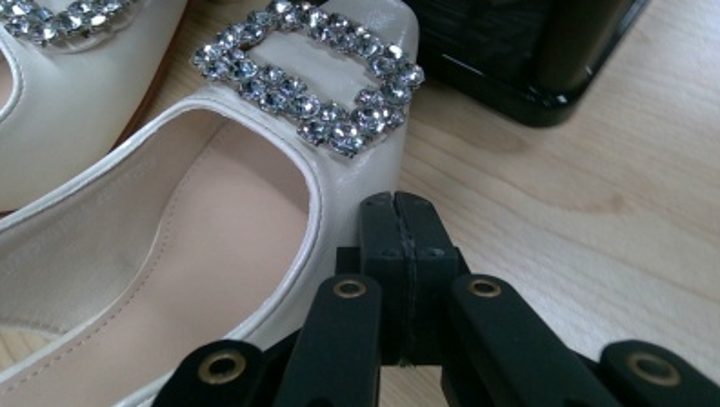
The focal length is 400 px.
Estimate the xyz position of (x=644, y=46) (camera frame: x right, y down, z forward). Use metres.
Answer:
(0.098, -0.054, 0.135)

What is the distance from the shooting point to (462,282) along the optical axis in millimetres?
73

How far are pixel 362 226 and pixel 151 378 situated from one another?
90mm

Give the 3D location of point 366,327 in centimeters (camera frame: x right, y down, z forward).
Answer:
(0.1, 1.9, 6.1)

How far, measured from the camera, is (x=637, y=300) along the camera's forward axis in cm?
11.1

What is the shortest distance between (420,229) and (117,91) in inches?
4.81

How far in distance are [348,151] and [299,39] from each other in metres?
0.045

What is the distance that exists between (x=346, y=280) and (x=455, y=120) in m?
0.085

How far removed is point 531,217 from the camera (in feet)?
0.405

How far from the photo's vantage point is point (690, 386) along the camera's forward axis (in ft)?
0.170

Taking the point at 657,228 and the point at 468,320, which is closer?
the point at 468,320

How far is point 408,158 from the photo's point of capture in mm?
137

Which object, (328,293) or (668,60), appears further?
(668,60)

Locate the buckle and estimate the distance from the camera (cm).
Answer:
(313, 79), 11.3 cm

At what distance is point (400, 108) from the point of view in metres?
0.108

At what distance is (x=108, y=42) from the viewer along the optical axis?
13.3 centimetres

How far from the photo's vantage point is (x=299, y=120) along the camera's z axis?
103 millimetres
